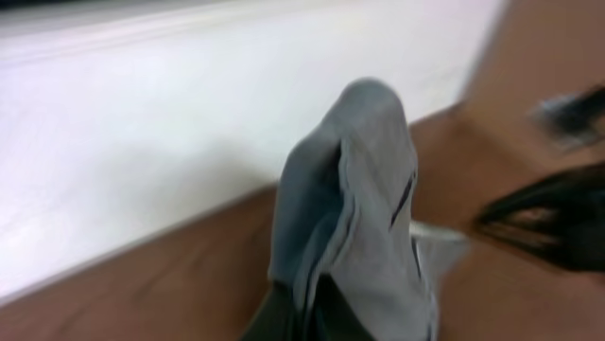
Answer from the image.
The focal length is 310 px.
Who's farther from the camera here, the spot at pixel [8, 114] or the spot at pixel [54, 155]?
spot at pixel [54, 155]
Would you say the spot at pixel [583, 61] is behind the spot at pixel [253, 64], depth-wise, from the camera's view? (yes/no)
yes
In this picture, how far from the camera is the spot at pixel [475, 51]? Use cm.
77.9
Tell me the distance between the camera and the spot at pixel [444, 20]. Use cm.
63.3
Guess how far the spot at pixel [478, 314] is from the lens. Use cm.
50.1
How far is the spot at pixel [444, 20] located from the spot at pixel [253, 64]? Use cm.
43.4
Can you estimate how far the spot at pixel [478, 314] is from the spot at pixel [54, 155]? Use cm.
66.7
